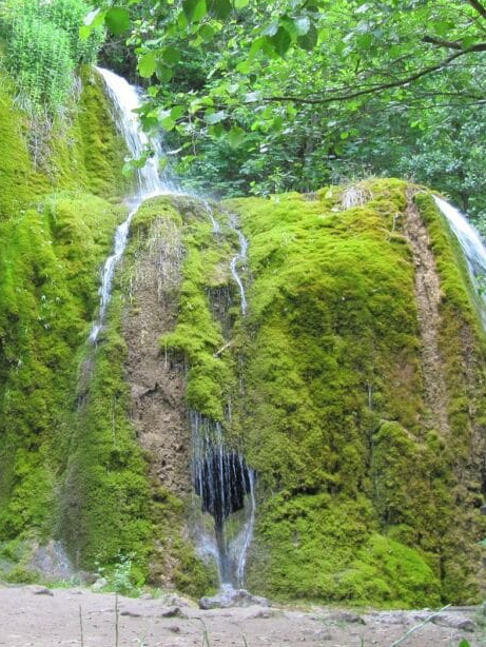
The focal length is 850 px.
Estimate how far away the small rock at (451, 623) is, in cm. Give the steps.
Edges: (432, 616), (476, 625)
True span ≈ 34.0 cm
Span in the image = √((476 − 432)² + (625 − 616)²) = 45 px
Distance = focal length × true span ÷ span in the image = 850 × 34.0 ÷ 45 = 642.2 cm
